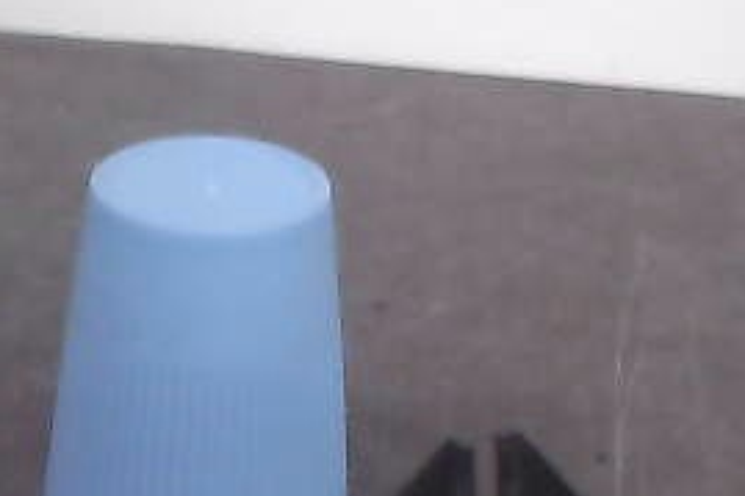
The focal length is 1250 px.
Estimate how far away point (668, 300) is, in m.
0.507
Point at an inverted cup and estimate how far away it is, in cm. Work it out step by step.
Position in the image: (200, 394)
Opposite edges: (56, 396), (342, 396)
Size in pixels = 342 − 56 = 286 px
Actual size ≈ 7.0 cm
Depth = focal length × actual size ÷ size in pixels = 1250 × 7.0 ÷ 286 = 30.6 cm
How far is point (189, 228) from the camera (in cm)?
27.9
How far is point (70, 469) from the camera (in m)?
0.309
